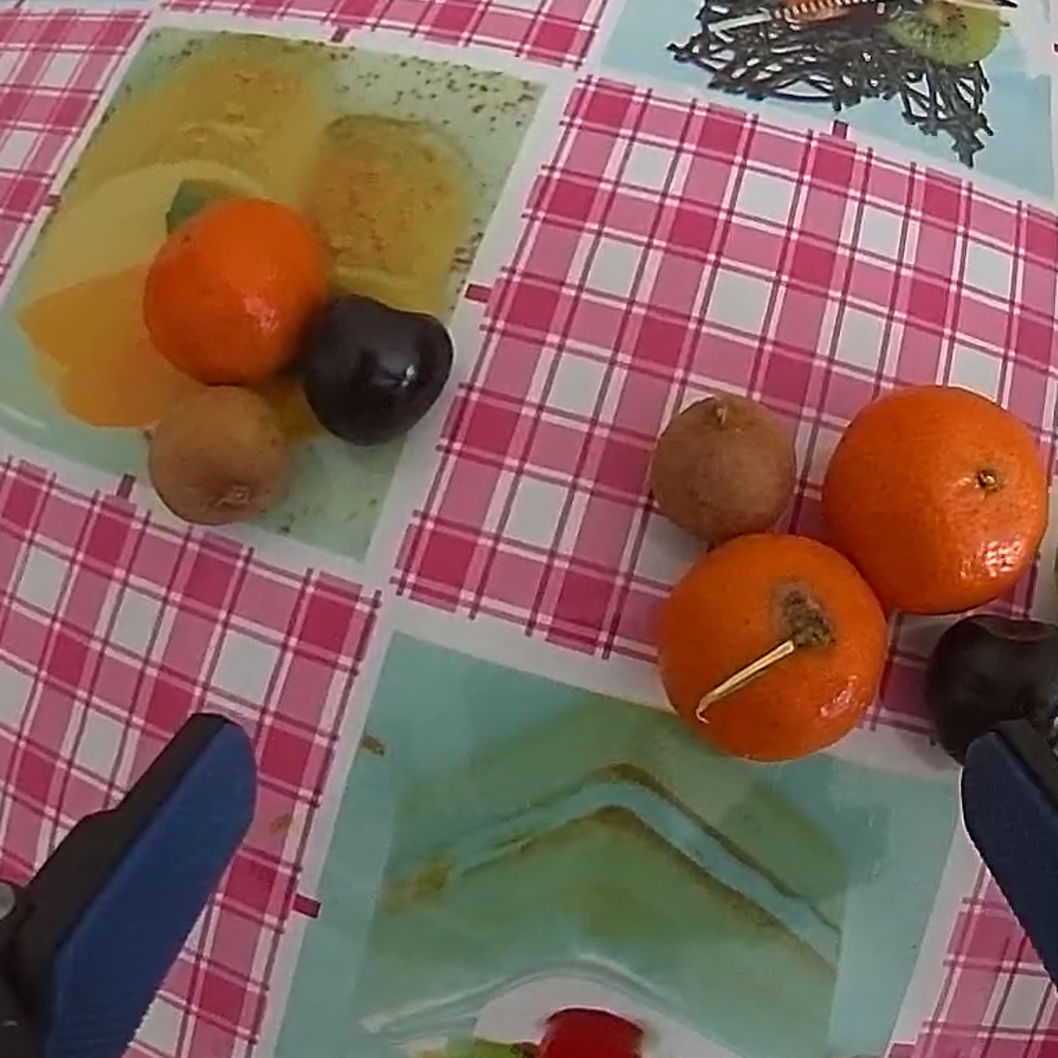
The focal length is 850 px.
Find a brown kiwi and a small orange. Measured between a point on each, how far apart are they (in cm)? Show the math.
Brown kiwi: pixel (722, 467), depth ≈ 13.8 cm
Small orange: pixel (937, 492), depth ≈ 12.7 cm
Gap across the image ≈ 3.3 cm
Depth gap = 13.8 − 12.7 = 1.1 cm
Total distance = √(gap across the image² + depth gap²) = √(3.3² + 1.1²) = 3.5 cm
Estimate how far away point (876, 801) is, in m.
0.145
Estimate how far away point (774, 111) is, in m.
0.180
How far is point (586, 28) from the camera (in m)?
0.186
